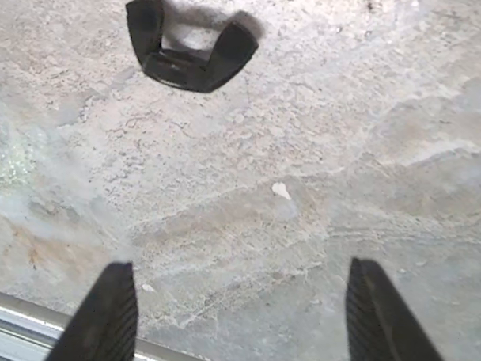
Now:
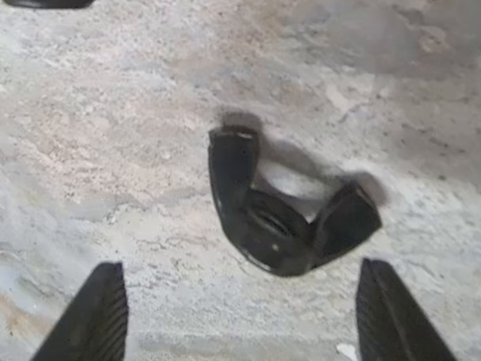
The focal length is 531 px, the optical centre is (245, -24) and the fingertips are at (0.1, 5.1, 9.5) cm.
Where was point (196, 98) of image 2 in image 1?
out of view
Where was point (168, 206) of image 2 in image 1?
[119, 90]
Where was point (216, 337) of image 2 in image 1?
[185, 212]
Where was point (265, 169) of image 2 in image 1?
[175, 31]
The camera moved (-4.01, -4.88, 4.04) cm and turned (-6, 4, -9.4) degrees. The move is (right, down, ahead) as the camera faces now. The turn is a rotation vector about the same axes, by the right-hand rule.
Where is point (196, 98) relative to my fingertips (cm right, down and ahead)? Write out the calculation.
Match in image 1: out of view, so can't triangulate
Depth ≈ 12.4 cm
Right of the camera ≈ -1.1 cm
Down from the camera ≈ 2.7 cm
Offset = (right, down, depth) − fingertips = (-1.1, 2.7, 12.4) − (0.1, 5.1, 9.5) = (-1.2, -2.4, 2.9) cm
Between the fingers? no
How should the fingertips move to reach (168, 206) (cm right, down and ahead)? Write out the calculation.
Match in image 1: (119, 90)
Lens distortion: small
Corrected for the turn = (119, 90) rotated by (6, -4, 9.4) degrees = (69, 10)
Parallax in y = 10 − 206 = -196 px
Pixels from centre = 10 − (-24) = 34 px
Depth = (focal length × move down − pixels from centre × move ahead) / parallax = (531 × (-4.88) − 34 × 4.04) / (-196) = (-2591.28 − 137.36) / (-196) = -2728.64 / (-196) = 13.9 cm
Right of the camera ≈ -2.0 cm
Down from the camera ≈ 5.6 cm
Offset = (right, down, depth) − fingertips = (-2.0, 5.6, 13.9) − (0.1, 5.1, 9.5) = (-2.1, 0.5, 4.4) cm
Between the fingers? no
